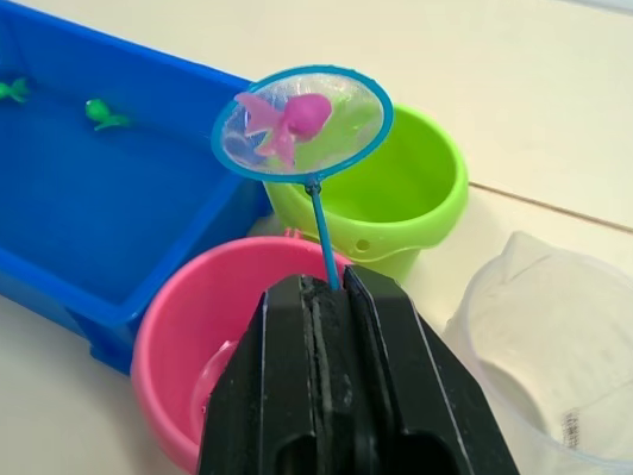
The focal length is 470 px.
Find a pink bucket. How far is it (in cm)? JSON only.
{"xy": [201, 367], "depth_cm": 23.4}
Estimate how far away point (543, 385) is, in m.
0.25
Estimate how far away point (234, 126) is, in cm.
20.0
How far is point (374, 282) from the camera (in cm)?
8.1
